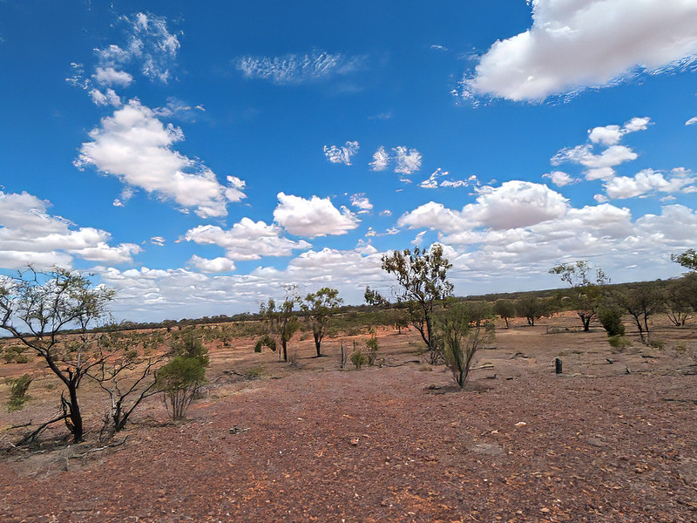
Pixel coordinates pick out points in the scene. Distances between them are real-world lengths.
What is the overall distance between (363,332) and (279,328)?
2355 cm

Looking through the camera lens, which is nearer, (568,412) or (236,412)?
(568,412)

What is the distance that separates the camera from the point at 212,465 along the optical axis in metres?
8.66

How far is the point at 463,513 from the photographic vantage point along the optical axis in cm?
580

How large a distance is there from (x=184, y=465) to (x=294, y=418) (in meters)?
3.90

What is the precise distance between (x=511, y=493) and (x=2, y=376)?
126 ft

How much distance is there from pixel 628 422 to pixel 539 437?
238cm

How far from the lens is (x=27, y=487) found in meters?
7.81

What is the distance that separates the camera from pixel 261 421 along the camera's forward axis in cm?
1212

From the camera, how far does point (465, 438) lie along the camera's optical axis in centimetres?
916

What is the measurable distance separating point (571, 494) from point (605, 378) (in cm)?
1084

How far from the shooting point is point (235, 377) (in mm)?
22587

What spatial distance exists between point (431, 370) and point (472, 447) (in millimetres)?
12574

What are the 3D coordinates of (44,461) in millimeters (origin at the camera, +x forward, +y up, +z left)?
(9414, -4861, 7344)

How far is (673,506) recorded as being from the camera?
5447 millimetres

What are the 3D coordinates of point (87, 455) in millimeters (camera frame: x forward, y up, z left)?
(9661, -4839, 6479)

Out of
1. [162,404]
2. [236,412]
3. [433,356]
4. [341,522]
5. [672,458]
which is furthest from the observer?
[433,356]

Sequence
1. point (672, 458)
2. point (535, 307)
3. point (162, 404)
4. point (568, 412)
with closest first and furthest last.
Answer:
1. point (672, 458)
2. point (568, 412)
3. point (162, 404)
4. point (535, 307)

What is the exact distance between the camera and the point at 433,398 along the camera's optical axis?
1362cm

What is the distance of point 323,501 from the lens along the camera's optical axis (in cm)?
657

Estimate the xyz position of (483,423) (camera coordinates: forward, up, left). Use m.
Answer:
(10.16, -4.26, -3.53)

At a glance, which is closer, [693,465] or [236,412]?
[693,465]

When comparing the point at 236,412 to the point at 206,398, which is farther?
the point at 206,398
